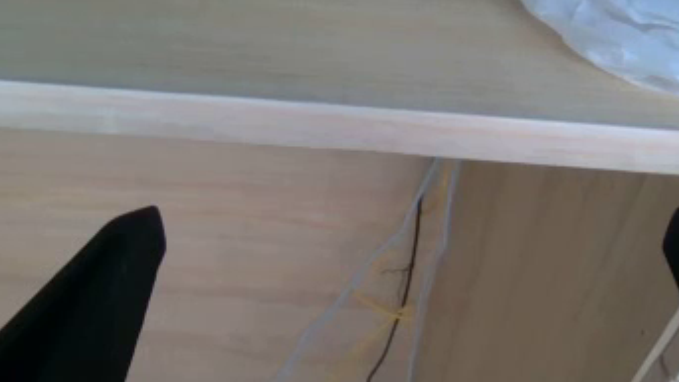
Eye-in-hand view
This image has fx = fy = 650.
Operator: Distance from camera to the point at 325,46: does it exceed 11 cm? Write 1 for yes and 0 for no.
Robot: 1
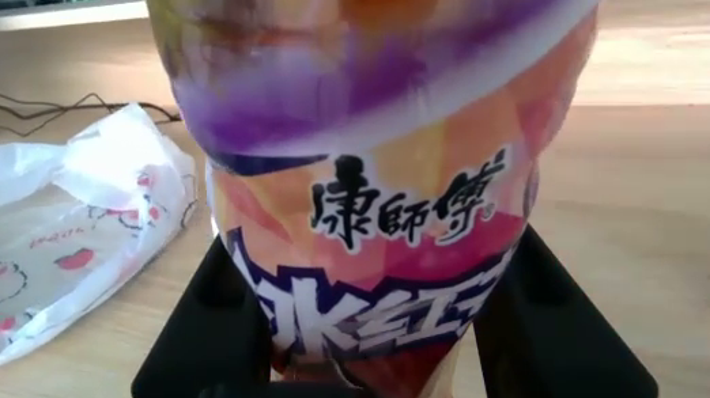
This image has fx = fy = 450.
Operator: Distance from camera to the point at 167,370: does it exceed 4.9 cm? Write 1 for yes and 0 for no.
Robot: 1
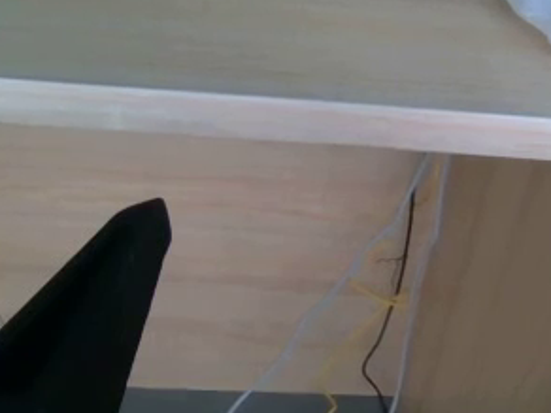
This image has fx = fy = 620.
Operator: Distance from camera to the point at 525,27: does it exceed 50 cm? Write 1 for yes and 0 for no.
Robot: 0
